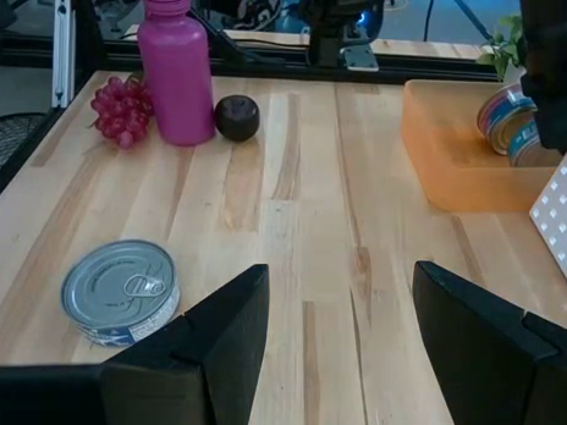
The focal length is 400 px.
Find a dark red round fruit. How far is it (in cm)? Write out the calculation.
Pixel: (236, 114)
Edge pixels: (237, 95), (237, 141)
Apparent size = 141 - 95 = 46 px
Physical size ~ 5.5 cm
Depth = focal length * physical size / apparent size = 400 * 5.5 / 46 = 47.8 cm
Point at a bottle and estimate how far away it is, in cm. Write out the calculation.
Pixel: (171, 34)
Edge pixels: (146, 75), (209, 69)
Apparent size = sqrt((209 - 146)**2 + (75 - 69)**2) = 63 px
Physical size ~ 6.9 cm
Depth = focal length * physical size / apparent size = 400 * 6.9 / 63 = 43.8 cm
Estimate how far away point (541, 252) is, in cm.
40.9
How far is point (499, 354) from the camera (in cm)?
6.7
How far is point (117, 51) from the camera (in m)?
0.631
